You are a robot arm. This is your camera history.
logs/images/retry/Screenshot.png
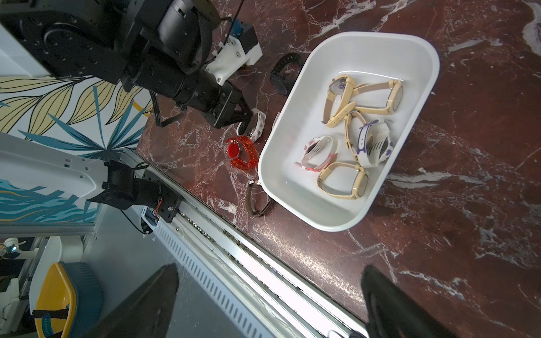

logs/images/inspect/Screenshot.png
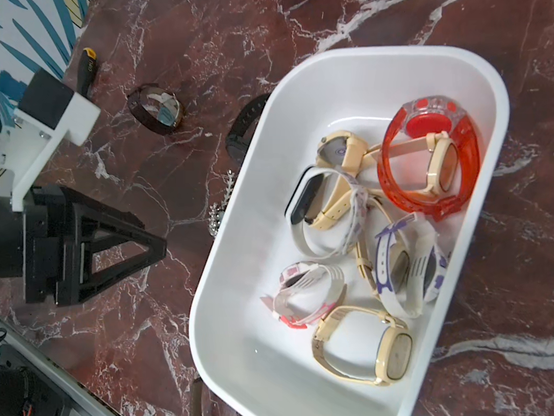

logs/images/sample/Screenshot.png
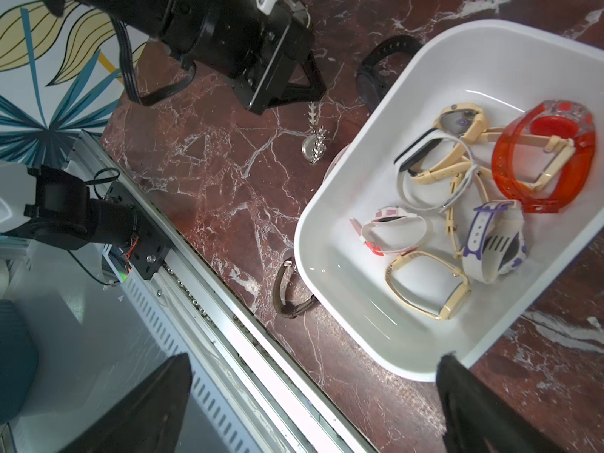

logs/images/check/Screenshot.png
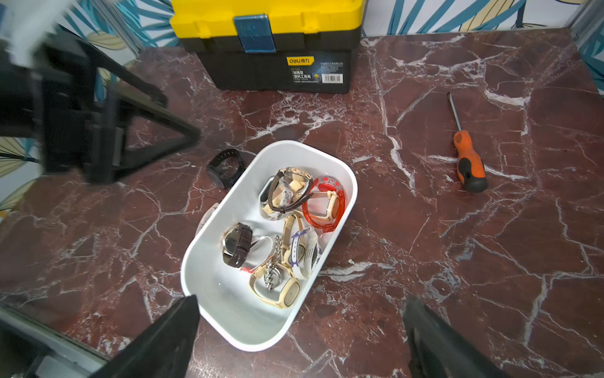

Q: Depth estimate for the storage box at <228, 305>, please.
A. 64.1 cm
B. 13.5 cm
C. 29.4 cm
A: C
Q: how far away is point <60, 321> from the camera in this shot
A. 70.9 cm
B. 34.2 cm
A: B
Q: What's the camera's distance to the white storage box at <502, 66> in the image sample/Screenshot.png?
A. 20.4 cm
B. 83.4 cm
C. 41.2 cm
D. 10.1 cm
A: A
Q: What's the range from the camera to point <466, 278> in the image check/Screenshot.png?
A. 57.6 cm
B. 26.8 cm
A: B
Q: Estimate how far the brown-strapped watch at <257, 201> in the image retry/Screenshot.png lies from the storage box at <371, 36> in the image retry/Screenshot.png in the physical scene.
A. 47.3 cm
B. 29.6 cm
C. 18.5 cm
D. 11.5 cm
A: B
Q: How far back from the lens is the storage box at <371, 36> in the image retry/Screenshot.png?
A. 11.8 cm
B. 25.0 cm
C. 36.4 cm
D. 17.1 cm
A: B
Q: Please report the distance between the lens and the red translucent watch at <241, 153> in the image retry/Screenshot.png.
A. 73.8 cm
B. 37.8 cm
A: B
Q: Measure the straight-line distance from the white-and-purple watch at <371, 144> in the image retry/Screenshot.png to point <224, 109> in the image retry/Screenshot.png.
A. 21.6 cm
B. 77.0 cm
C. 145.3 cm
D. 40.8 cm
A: A
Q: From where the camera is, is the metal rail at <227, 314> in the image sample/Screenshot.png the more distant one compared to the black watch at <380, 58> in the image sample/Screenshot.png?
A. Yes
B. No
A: A
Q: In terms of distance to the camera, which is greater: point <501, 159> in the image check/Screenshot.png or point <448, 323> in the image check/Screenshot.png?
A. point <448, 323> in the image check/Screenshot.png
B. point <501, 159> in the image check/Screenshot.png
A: B
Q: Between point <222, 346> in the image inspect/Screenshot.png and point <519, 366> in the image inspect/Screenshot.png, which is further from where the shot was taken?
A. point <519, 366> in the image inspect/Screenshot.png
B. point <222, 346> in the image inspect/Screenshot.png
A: B
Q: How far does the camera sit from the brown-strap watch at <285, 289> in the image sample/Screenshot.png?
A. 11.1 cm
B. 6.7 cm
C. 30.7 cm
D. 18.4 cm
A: C
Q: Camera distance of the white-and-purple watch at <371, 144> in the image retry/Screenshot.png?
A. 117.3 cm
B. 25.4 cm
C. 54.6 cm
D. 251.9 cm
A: B
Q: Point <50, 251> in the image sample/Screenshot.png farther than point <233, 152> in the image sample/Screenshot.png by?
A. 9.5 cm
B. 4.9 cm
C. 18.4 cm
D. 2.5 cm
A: C
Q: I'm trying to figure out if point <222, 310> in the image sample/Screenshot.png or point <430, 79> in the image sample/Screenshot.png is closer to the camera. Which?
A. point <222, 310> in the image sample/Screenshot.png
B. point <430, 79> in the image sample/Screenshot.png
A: B
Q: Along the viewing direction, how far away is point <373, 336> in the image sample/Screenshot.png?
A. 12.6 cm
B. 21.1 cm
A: B
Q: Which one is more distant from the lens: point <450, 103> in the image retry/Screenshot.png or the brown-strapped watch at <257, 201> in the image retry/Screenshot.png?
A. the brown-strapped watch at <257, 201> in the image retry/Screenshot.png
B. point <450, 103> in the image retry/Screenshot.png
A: A
